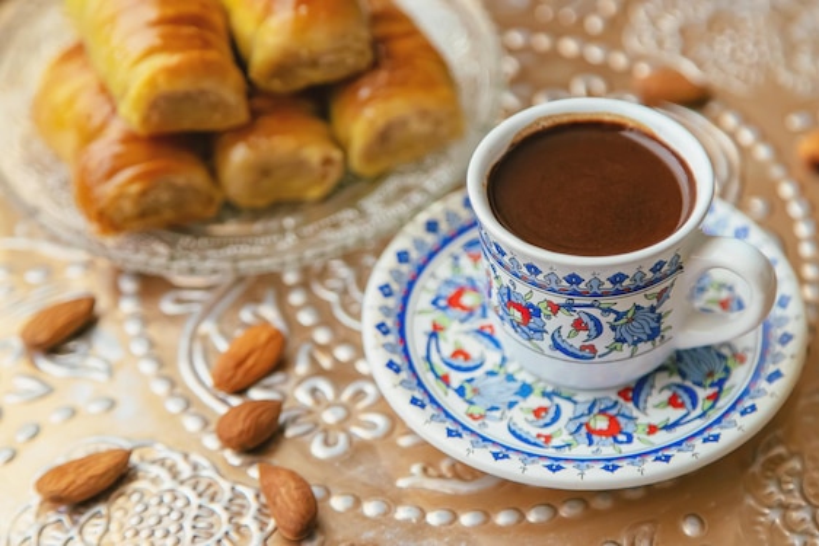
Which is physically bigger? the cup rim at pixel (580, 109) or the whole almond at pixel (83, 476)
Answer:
cup rim
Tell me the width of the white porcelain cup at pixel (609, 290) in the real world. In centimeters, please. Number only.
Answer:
7
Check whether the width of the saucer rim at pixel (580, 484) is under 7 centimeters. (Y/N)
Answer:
N.
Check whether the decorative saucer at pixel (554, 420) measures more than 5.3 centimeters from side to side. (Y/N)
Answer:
Y.
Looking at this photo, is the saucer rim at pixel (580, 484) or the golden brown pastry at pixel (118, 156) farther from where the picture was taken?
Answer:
golden brown pastry
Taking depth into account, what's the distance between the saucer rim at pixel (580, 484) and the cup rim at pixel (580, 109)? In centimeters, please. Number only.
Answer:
10
